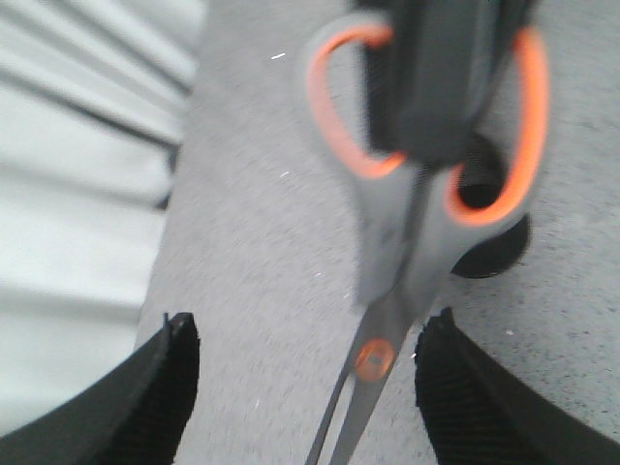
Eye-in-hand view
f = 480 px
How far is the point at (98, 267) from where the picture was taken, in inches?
21.2 inches.

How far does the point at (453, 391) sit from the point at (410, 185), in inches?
2.8 inches.

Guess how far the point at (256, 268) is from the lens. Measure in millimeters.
507 millimeters.

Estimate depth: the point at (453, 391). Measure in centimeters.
9.2 centimeters.

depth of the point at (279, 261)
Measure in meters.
0.494 meters.

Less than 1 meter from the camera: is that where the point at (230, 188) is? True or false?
True.

